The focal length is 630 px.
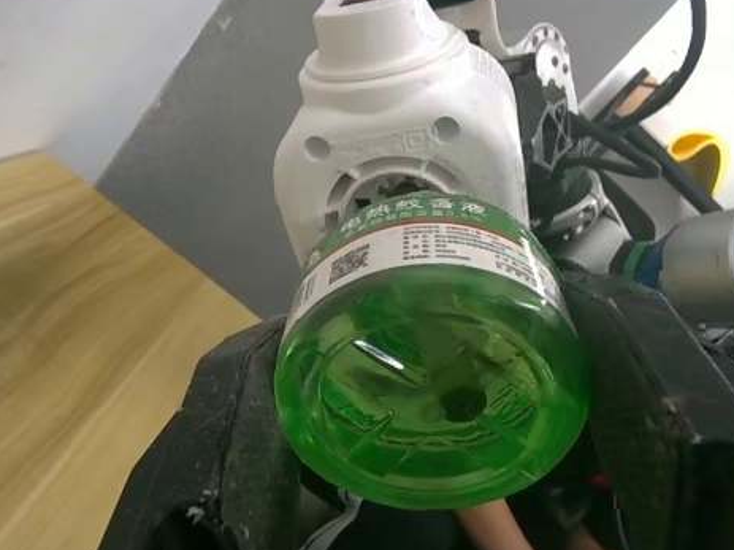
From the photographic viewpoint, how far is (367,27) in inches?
4.47

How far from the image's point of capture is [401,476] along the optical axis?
0.306 feet

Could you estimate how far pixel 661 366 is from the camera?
2.65 inches

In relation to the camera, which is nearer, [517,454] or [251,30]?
[517,454]

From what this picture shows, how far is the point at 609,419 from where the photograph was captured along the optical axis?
0.256 ft

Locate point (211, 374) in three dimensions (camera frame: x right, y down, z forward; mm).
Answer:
(-20, 13, 81)

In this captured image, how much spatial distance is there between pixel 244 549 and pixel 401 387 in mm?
33

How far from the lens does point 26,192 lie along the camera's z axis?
48.1 centimetres

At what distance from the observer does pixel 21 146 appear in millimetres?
495

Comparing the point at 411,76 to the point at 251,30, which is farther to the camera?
the point at 251,30

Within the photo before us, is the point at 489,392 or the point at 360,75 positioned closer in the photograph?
the point at 489,392

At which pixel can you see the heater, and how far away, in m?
(398, 130), 0.118 m

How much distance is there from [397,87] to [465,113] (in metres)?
0.01

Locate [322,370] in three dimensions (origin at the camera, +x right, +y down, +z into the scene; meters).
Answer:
(-0.006, 0.013, 0.084)

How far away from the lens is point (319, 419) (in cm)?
8.7

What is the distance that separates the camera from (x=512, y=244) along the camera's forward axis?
0.291 ft

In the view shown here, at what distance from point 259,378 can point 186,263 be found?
518mm
